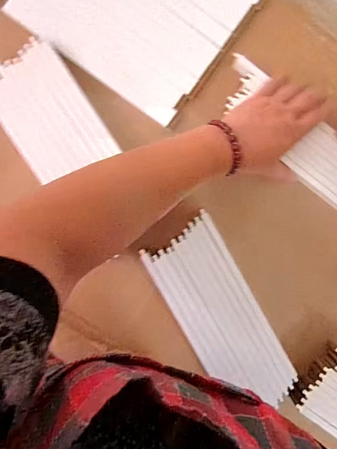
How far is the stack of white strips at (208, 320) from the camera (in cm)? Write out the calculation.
Opposite edges: (177, 236), (274, 407)
Real span: about 24.5 cm
Span in the image = sqrt((274 - 177)^2 + (407 - 236)^2) = 197 px
Focal length: about 310 px
Distance from the camera = focal length * real span / span in the image = 310 * 24.5 / 197 = 38.6 cm
